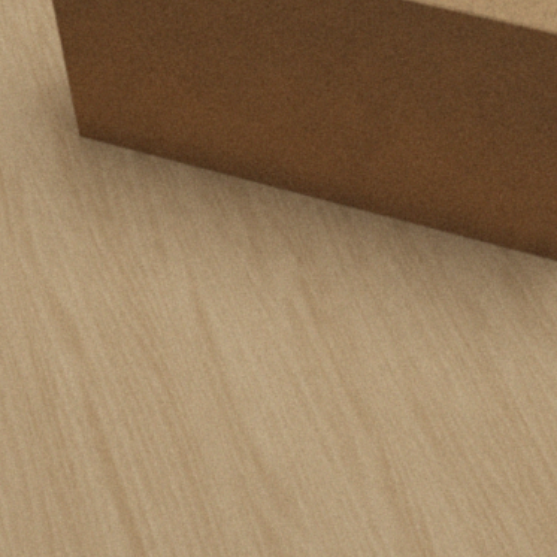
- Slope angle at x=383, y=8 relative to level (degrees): 90
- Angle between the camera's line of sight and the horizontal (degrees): 59
